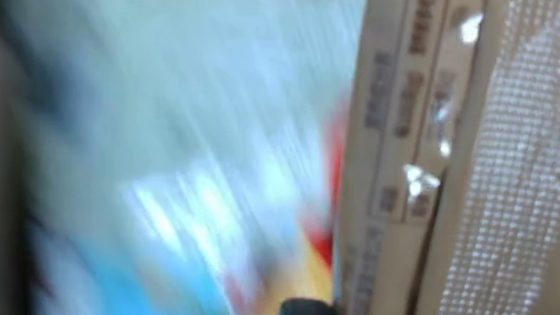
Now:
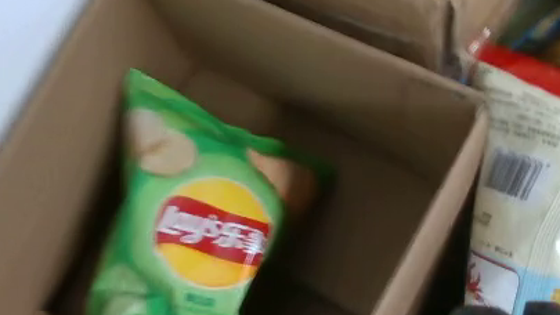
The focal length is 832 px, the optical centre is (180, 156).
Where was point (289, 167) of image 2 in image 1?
out of view
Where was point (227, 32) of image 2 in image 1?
out of view
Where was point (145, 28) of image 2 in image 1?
out of view
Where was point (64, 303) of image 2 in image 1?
out of view
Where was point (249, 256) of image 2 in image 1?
out of view
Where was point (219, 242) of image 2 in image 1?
out of view
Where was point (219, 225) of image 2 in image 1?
out of view
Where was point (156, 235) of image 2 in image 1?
out of view
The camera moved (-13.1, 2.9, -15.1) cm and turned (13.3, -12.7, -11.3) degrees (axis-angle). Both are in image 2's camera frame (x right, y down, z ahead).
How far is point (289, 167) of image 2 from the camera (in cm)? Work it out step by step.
Same point in image 1: out of view, so can't triangulate
Depth ≈ 46.4 cm
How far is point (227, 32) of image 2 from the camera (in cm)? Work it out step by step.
Same point in image 1: out of view, so can't triangulate
Depth ≈ 45.5 cm
